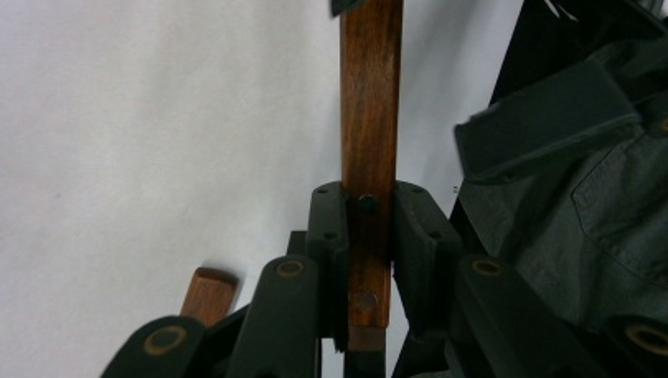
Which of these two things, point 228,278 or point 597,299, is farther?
point 597,299

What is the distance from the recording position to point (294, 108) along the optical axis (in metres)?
0.14

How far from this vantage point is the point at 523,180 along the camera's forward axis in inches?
8.86

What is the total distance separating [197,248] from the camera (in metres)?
0.14

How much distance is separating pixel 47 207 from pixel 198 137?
55 mm

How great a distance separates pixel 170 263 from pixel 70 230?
0.04 metres

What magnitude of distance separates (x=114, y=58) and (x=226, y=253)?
7.9cm

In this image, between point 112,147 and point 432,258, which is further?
point 112,147

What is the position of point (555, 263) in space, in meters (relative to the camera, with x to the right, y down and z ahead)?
(0.142, 0.048, 0.226)

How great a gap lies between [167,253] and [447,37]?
14.1 cm

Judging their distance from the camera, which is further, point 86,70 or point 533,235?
point 533,235

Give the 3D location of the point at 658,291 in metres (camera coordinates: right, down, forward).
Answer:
(0.201, 0.063, 0.217)

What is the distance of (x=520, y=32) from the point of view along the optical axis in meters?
0.18

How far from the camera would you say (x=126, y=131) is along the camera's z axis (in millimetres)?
125

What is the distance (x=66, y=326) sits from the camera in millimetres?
127

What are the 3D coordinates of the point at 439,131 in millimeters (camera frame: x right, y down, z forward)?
(45, -25, 152)

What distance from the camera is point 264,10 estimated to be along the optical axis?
0.431ft

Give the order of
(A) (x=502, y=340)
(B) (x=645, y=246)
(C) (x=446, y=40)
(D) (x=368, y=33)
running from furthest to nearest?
(B) (x=645, y=246), (C) (x=446, y=40), (D) (x=368, y=33), (A) (x=502, y=340)

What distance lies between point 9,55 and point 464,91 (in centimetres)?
16.5

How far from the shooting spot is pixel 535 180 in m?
0.23

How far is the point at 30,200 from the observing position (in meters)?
0.12

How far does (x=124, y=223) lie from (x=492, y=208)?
199 millimetres

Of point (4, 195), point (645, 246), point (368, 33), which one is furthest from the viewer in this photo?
point (645, 246)
